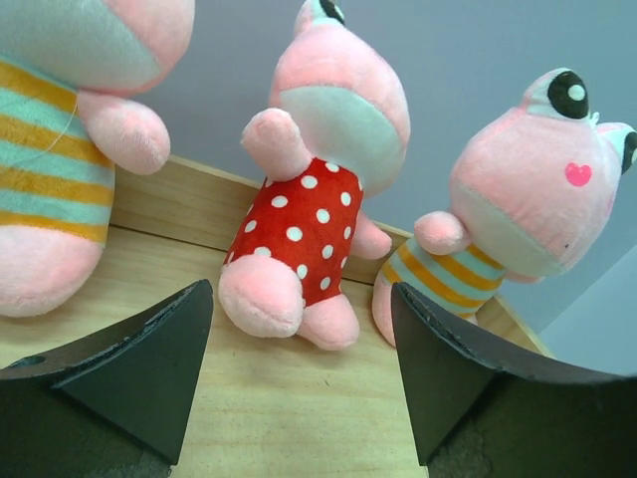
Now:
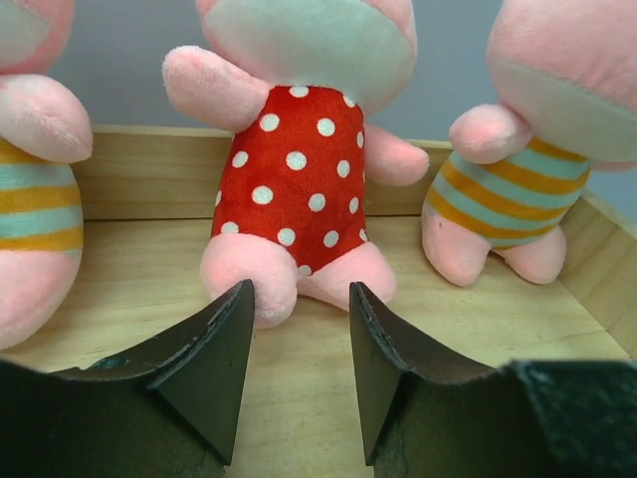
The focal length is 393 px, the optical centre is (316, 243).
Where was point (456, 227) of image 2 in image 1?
hidden
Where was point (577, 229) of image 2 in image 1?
[487, 321]
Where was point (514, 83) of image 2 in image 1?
[466, 202]
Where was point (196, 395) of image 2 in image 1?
on the gripper
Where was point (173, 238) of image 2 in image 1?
[168, 255]
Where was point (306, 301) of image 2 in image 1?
hidden
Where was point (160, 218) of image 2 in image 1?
[158, 235]
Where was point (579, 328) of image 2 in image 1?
hidden
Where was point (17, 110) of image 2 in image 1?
[127, 127]
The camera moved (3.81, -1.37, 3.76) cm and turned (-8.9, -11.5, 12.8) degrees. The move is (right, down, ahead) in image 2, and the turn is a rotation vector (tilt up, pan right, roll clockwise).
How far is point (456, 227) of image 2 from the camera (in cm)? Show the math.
Match in image 1: hidden, so can't triangulate
Depth by eye: about 22.3 cm
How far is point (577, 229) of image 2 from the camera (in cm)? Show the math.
Match in image 1: (487, 321)
Lens distortion: small
Corrected for the turn = (487, 321) rotated by (8.9, 11.5, -12.8) degrees = (596, 212)
Parallax in x = 596 - 577 = 19 px
Pixels from centre = 596 - 316 = 280 px
Depth = (focal length * move right - pixels from centre * move ahead) / parallax = (393 * 3.81 - 280 * 3.76) / 19 = (1497.33 - 1052.8) / 19 = 444.53 / 19 = 23.4 cm
